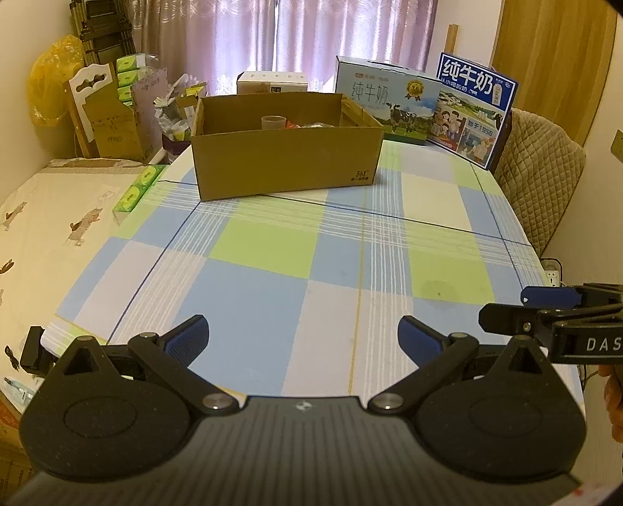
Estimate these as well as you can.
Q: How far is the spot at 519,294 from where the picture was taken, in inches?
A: From the lens, the spot at 519,294 is about 14.8 inches away.
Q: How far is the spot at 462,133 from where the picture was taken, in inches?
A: From the lens, the spot at 462,133 is about 26.2 inches away.
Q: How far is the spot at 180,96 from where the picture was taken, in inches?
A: From the lens, the spot at 180,96 is about 41.1 inches away.
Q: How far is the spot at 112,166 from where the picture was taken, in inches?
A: From the lens, the spot at 112,166 is about 41.6 inches away.
